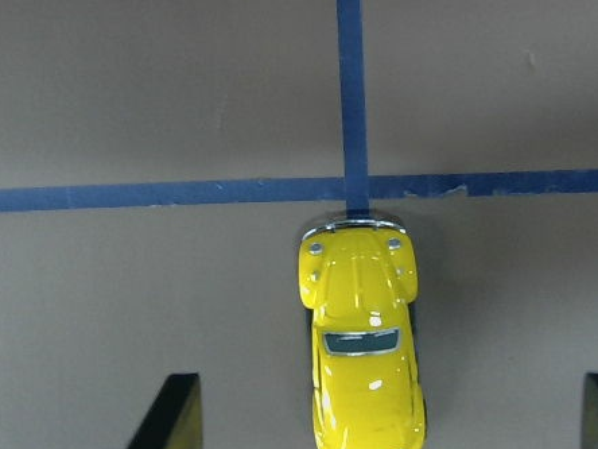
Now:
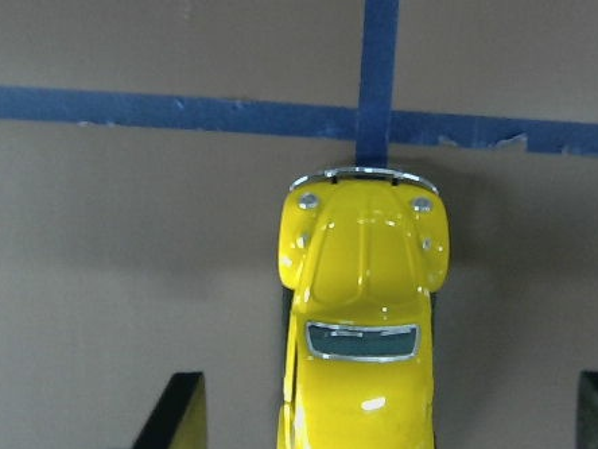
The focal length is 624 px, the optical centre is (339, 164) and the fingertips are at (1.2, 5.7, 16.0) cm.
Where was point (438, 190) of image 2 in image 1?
[406, 231]
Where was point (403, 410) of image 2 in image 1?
[394, 386]
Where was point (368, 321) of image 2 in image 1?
[365, 327]
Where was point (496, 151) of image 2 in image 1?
[445, 198]
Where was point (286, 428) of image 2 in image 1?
[317, 407]
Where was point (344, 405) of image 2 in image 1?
[354, 386]
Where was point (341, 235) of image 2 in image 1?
[340, 269]
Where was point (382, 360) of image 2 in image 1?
[377, 353]
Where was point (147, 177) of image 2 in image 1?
[201, 239]
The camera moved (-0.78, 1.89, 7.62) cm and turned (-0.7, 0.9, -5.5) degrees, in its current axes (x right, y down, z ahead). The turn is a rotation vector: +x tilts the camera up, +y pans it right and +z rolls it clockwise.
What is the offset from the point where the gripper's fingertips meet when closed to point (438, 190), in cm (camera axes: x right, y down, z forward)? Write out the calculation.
Match in image 1: (406, 231)
Lens distortion: small
With the camera's turn undone = (406, 231) rotated by (0.7, -0.9, 5.5) degrees = (390, 229)
Parallax in x = 390 - 438 = -48 px
Pixels from centre = 390 - 339 = 51 px
Depth = (focal length · move right - pixels from centre · move ahead) / parallax = (624 · (-0.78) - 51 · 7.62) / (-48) = (-486.72 - 388.62) / (-48) = -875.34 / (-48) = 18.2 cm
Right of the camera = (x - centre x) · depth / focal length = (438 - 339) · 18.2 / 624 = 2.9 cm
Down from the camera = (y - centre y) · depth / focal length = (190 - 164) · 18.2 / 624 = 0.8 cm
From the fingertips = (right, down, depth) - fingertips = (2.9, 0.8, 18.2) - (1.2, 5.7, 16.0) = (1.7, -4.9, 2.2) cm
Would closing now pinch that exact spot? no
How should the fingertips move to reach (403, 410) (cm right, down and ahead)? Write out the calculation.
Match in image 1: (394, 386)
Lens distortion: small
With the camera's turn undone = (394, 386) rotated by (0.7, -0.9, 5.5) degrees = (363, 381)
Parallax in x = 363 - 403 = -40 px
Pixels from centre = 363 - 339 = 24 px
Depth = (focal length · move right - pixels from centre · move ahead) / parallax = (624 · (-0.78) - 24 · 7.62) / (-40) = (-486.72 - 182.88) / (-40) = -669.6 / (-40) = 16.7 cm
Right of the camera = (x - centre x) · depth / focal length = (403 - 339) · 16.7 / 624 = 1.7 cm
Down from the camera = (y - centre y) · depth / focal length = (410 - 164) · 16.7 / 624 = 6.6 cm
From the fingertips = (right, down, depth) - fingertips = (1.7, 6.6, 16.7) - (1.2, 5.7, 16.0) = (0.5, 0.9, 0.7) cm
Would closing now pinch that exact spot? maybe
